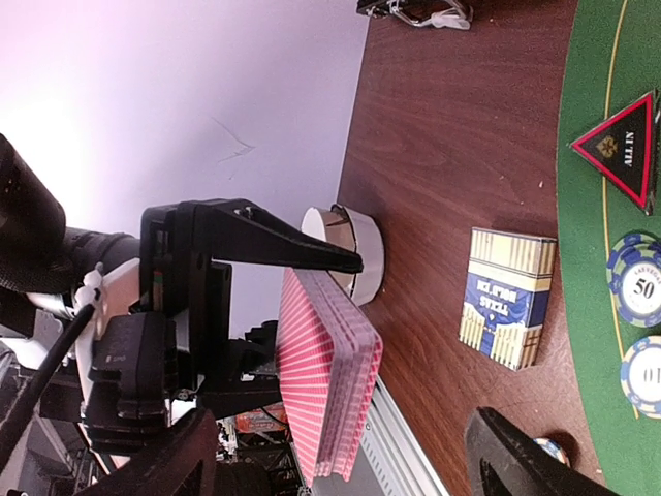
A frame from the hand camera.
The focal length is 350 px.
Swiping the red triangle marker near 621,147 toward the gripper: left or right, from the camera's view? left
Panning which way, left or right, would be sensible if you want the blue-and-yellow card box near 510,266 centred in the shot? right
